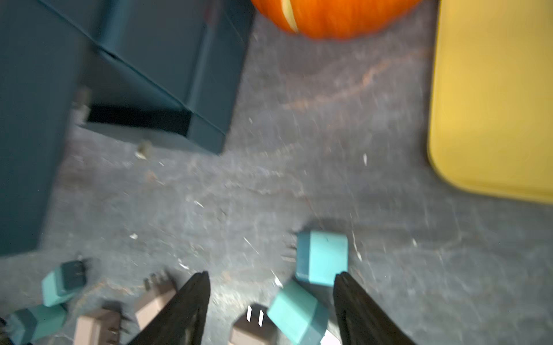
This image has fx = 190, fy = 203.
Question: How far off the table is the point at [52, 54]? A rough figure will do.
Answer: 17 cm

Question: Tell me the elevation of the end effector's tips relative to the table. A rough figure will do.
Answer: 12 cm

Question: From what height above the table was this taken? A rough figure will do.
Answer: 21 cm

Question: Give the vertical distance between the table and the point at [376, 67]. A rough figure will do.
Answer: 0 cm

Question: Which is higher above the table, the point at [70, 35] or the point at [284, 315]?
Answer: the point at [70, 35]

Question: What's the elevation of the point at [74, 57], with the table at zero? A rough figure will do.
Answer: 16 cm

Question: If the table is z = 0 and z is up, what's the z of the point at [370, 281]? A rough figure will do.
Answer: 0 cm

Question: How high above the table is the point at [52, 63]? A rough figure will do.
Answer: 17 cm

